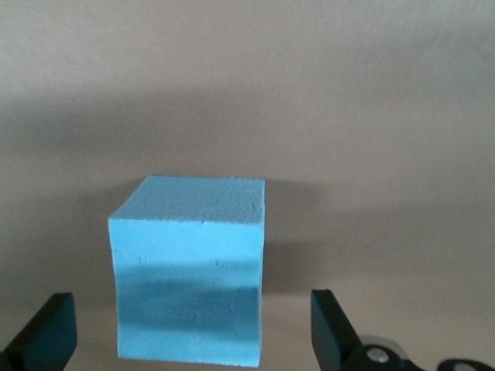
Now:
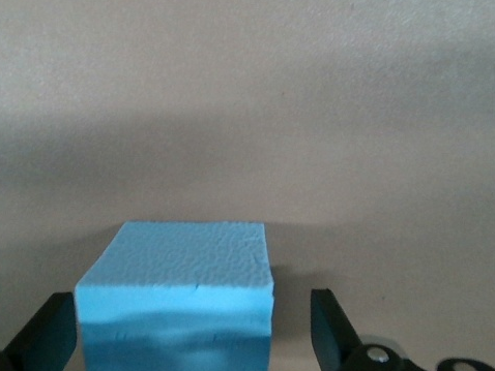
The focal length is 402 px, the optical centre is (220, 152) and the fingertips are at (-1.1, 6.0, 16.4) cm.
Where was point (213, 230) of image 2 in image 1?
[221, 184]
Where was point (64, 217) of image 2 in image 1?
[97, 171]
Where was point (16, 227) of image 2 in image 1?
[56, 178]
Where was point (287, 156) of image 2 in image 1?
[286, 122]
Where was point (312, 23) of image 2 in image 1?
[310, 5]
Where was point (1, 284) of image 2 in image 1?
[44, 225]
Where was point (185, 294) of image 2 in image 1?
[194, 227]
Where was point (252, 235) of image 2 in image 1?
[253, 188]
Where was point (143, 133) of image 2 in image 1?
[163, 101]
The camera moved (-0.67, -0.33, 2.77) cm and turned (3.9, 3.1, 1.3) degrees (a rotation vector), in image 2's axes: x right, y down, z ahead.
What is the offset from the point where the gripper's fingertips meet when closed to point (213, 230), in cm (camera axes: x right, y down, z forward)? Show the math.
Same point in image 1: (221, 184)
Lens distortion: small
With the camera's turn undone = (221, 184) rotated by (-3.9, -3.1, -1.3) degrees = (200, 212)
Parallax in y = 212 - 230 = -18 px
Pixels from centre = 212 - 152 = 60 px
Depth = (focal length * move down - pixels from centre * move ahead) / parallax = (402 * (-0.33) - 60 * 2.77) / (-18) = (-132.66 - 166.2) / (-18) = -298.86 / (-18) = 16.6 cm
Right of the camera = (x - centre x) * depth / focal length = (213 - 220) * 16.6 / 402 = -0.3 cm
Down from the camera = (y - centre y) * depth / focal length = (230 - 152) * 16.6 / 402 = 3.2 cm
From the fingertips = (right, down, depth) - fingertips = (-0.3, 3.2, 16.6) - (-1.1, 6.0, 16.4) = (0.8, -2.8, 0.2) cm
If I closed now, would that point be between the fingertips? no
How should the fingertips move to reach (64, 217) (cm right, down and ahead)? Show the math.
Same point in image 1: (97, 171)
Lens distortion: small
With the camera's turn undone = (97, 171) rotated by (-3.9, -3.1, -1.3) degrees = (73, 202)
Parallax in y = 202 - 217 = -15 px
Pixels from centre = 202 - 152 = 50 px
Depth = (focal length * move down - pixels from centre * move ahead) / parallax = (402 * (-0.33) - 50 * 2.77) / (-15) = (-132.66 - 138.5) / (-15) = -271.16 / (-15) = 18.1 cm
Right of the camera = (x - centre x) * depth / focal length = (64 - 220) * 18.1 / 402 = -7.0 cm
Down from the camera = (y - centre y) * depth / focal length = (217 - 152) * 18.1 / 402 = 2.9 cm
From the fingertips = (right, down, depth) - fingertips = (-7.0, 2.9, 18.1) - (-1.1, 6.0, 16.4) = (-5.9, -3.1, 1.7) cm
If I closed now, would that point be between the fingertips? no
